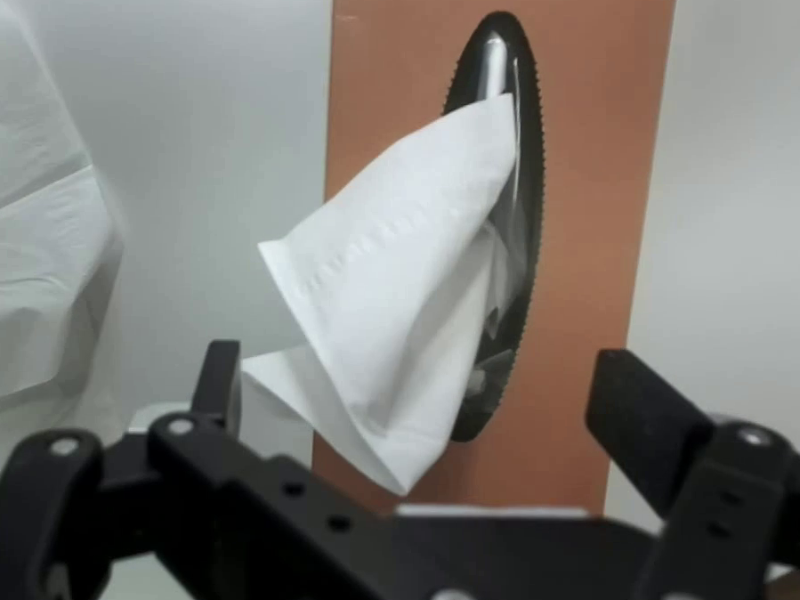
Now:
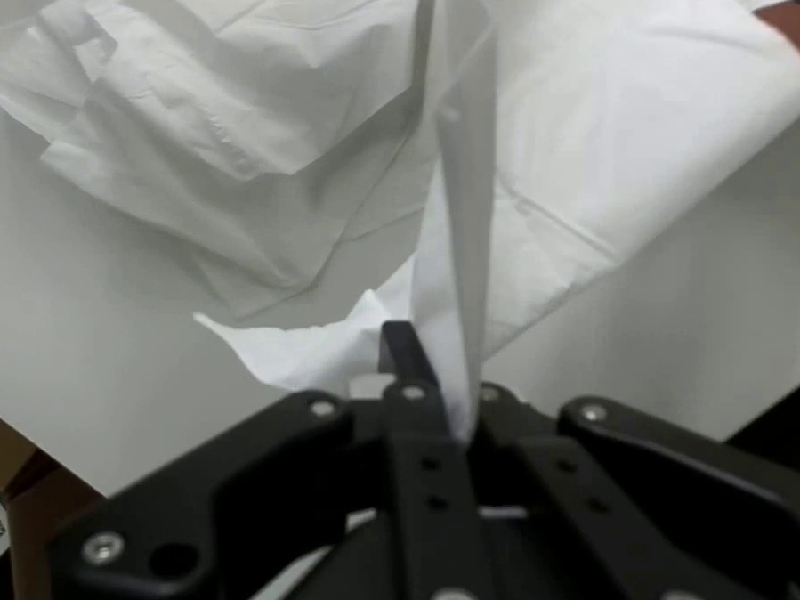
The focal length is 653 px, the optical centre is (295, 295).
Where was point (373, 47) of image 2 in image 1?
[22, 327]
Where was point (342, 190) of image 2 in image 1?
out of view
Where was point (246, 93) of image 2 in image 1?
out of view
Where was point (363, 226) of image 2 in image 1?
hidden
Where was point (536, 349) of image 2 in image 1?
out of view
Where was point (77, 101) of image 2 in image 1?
out of view
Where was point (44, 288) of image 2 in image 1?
out of view
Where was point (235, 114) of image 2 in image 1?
out of view
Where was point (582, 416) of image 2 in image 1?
on the gripper
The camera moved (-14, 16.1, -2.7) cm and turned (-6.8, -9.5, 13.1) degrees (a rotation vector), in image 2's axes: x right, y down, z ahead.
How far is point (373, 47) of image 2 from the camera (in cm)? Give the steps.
In image 1: (22, 327)
Lens distortion: small
Without the rotation = (22, 327) rotated by (6.8, 9.5, -13.1) degrees = (147, 296)
Parallax in y = 296 - 47 = 249 px
Pixels from centre = 296 - 295 = 1 px
Depth = (focal length * move down - pixels from centre * move ahead) / parallax = (653 * 16.1 - 1 * (-2.7)) / 249 = (10513.3 - (-2.7)) / 249 = 10516 / 249 = 42.2 cm
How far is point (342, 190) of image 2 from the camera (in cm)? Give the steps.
In image 1: out of view, so can't triangulate
Depth ≈ 48.3 cm
